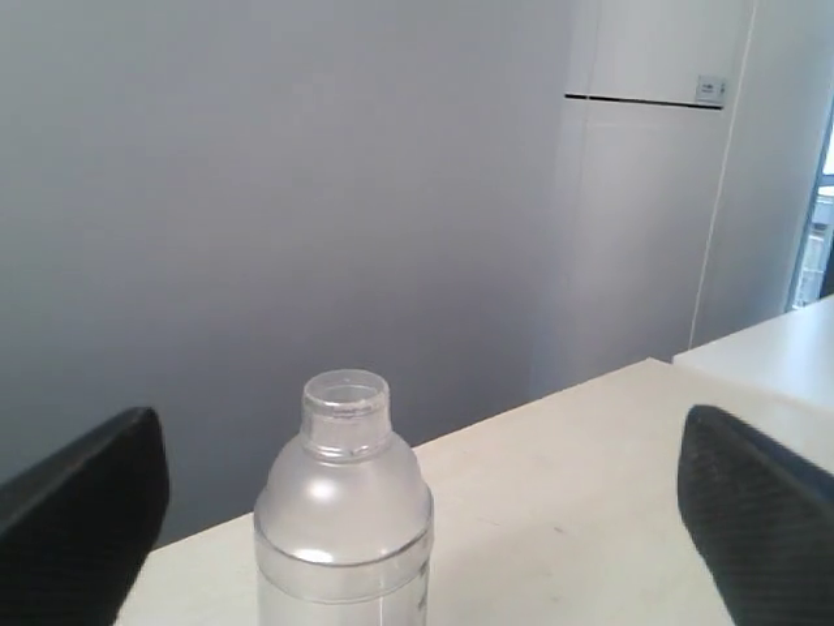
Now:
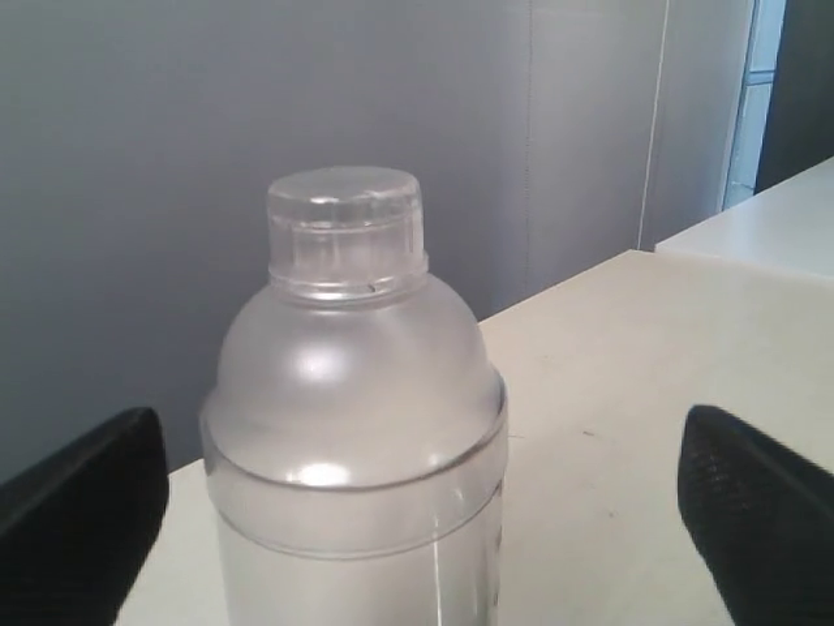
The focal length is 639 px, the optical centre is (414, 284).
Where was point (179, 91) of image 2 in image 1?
[275, 207]
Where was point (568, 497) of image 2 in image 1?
[523, 585]
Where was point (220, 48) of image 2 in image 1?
[311, 174]
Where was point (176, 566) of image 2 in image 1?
[227, 593]
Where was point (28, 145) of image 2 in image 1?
[159, 247]
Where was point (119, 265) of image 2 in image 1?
[212, 338]
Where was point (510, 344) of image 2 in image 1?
[514, 445]
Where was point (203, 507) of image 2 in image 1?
[251, 552]
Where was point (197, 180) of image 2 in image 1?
[280, 274]
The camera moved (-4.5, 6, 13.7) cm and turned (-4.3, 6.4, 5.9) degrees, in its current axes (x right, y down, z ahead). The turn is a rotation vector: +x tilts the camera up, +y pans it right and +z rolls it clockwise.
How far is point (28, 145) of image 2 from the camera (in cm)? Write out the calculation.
Match in image 1: (159, 247)
Lens distortion: small
Without the rotation = (159, 247) rotated by (4.3, -6.4, -5.9) degrees = (65, 227)
Disparity in y = 227 - 145 = 82 px
Pixels from centre = 227 - 284 = -57 px
Depth = (focal length · move down - pixels from centre · move ahead) / disparity = (639 · 6 - (-57) · 13.7) / 82 = (3834 - (-780.9)) / 82 = 4614.9 / 82 = 56.3 cm
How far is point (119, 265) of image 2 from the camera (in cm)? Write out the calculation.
Match in image 1: (212, 338)
Lens distortion: small
Without the rotation = (212, 338) rotated by (4.3, -6.4, -5.9) degrees = (136, 316)
Disparity in y = 316 - 265 = 51 px
Pixels from centre = 316 - 284 = 32 px
Depth = (focal length · move down - pixels from centre · move ahead) / disparity = (639 · 6 - 32 · 13.7) / 51 = (3834 - 438.4) / 51 = 3395.6 / 51 = 66.6 cm
